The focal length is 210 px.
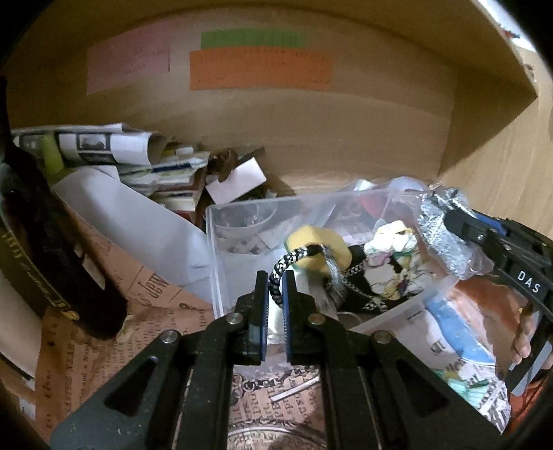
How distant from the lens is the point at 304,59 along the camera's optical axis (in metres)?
0.237

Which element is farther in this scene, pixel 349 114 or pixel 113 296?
pixel 349 114

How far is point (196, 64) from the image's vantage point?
215mm

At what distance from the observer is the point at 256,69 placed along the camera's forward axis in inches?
9.38

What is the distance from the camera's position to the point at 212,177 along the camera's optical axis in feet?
0.841

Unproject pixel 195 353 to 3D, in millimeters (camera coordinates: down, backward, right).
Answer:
(48, -64, -30)

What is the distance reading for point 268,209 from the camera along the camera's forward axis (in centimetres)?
24.7

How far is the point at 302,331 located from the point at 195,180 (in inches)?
8.00

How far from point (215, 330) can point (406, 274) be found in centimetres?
18.8

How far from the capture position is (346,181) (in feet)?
1.242

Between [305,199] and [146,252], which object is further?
[305,199]

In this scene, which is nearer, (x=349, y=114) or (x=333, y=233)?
(x=333, y=233)

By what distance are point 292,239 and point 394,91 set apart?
1.086 ft

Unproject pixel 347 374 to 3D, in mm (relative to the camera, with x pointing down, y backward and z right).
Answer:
(45, -49, 21)

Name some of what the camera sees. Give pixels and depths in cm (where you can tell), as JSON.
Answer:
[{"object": "clear plastic bin", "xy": [216, 262]}, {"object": "yellow sponge", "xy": [320, 240]}, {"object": "patterned cloth", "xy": [393, 262], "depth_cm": 19.2}, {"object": "black-and-white braided hair tie", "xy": [294, 257]}, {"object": "wooden back wall", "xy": [311, 131], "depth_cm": 31.0}, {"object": "dark bottle", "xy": [45, 262]}]

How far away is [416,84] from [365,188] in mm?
241

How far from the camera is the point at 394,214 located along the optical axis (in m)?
0.279

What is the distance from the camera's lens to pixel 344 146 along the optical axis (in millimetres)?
335
